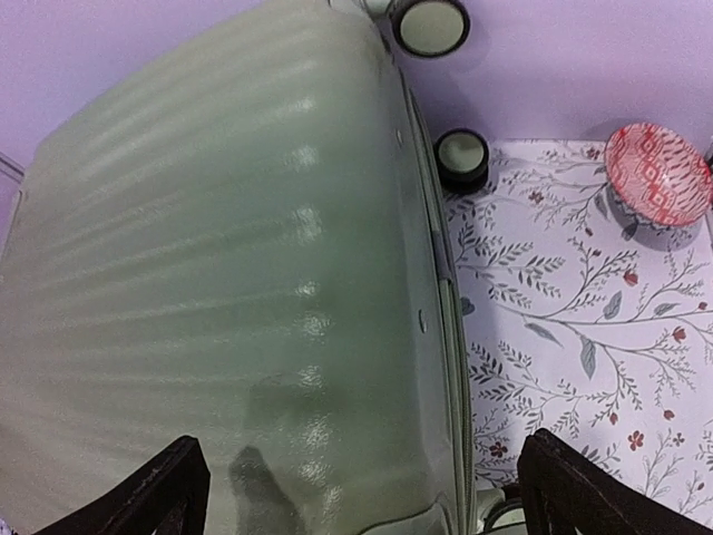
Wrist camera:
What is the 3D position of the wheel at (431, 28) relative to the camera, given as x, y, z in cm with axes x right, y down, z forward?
(5.1, -16.5, 22.6)

